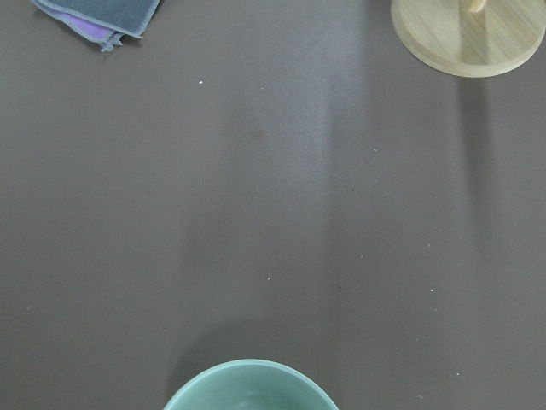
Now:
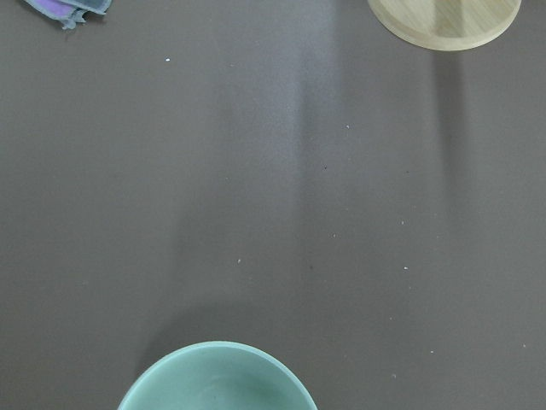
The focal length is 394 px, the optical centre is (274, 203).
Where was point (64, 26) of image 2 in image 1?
[102, 49]
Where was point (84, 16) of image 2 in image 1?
[121, 39]
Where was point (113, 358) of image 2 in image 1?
[146, 371]
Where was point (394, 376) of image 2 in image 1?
[420, 397]
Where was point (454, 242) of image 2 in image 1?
[479, 265]
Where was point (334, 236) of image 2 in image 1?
[362, 257]
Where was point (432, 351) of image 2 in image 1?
[458, 373]
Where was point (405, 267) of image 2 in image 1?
[431, 289]
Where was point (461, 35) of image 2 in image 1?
[487, 62]
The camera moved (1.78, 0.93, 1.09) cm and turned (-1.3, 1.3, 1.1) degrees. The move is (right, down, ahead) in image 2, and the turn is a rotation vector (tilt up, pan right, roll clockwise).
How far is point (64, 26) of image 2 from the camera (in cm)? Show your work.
Same point in image 1: (102, 49)
Lens distortion: small
Corrected for the turn = (102, 49) rotated by (1.3, -1.3, -1.1) degrees = (87, 40)
Shift in x = 87 - 64 = 23 px
Pixels from centre = 87 - 274 = -187 px
Depth = (focal length × move right - pixels from centre × move ahead) / shift = (394 × 1.78 - (-187) × 1.09) / 23 = (701.32 - (-203.83)) / 23 = 905.15 / 23 = 39.4 cm
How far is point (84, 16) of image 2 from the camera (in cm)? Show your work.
Same point in image 1: (121, 39)
Lens distortion: small
Corrected for the turn = (121, 39) rotated by (1.3, -1.3, -1.1) degrees = (106, 30)
Shift in x = 106 - 84 = 22 px
Pixels from centre = 106 - 274 = -168 px
Depth = (focal length × move right - pixels from centre × move ahead) / shift = (394 × 1.78 - (-168) × 1.09) / 22 = (701.32 - (-183.12)) / 22 = 884.44 / 22 = 40.2 cm
